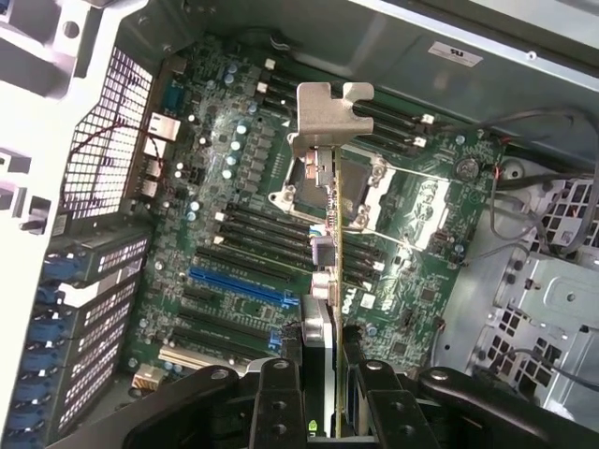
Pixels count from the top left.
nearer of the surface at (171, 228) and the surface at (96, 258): The surface at (96, 258).
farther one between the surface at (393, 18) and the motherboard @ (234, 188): The motherboard @ (234, 188).
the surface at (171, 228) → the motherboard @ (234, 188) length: 0.07 m.
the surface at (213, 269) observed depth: 0.34 m.
